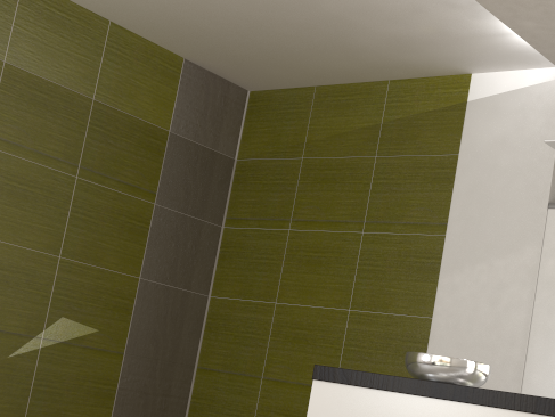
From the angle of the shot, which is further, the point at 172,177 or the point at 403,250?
the point at 172,177

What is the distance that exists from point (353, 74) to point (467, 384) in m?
2.43

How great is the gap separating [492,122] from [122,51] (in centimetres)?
198

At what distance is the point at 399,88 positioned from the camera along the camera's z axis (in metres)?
5.37

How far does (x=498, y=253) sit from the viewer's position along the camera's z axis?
15.4ft

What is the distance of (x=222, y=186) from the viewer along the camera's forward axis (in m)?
5.99

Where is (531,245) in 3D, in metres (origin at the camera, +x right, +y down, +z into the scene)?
(1.18, 0.17, 4.60)

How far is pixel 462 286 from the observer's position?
189 inches

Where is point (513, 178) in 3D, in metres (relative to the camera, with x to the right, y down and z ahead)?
(1.12, -0.15, 4.76)

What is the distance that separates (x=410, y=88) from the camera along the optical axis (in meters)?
5.32

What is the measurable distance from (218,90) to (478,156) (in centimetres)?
173

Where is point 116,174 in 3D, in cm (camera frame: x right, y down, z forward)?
(-84, -17, 543)

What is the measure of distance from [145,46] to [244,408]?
6.66ft

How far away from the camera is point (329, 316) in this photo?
529cm

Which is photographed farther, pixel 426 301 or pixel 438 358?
pixel 426 301

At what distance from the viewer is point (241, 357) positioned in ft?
18.5

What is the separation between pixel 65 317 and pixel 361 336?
150 centimetres

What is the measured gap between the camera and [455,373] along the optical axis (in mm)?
3398

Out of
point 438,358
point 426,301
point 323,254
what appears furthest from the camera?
point 323,254

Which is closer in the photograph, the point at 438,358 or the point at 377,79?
the point at 438,358

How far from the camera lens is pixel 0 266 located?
4.94 m

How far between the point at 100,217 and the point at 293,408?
142cm

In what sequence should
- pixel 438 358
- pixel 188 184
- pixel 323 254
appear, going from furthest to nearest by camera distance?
pixel 188 184 > pixel 323 254 > pixel 438 358
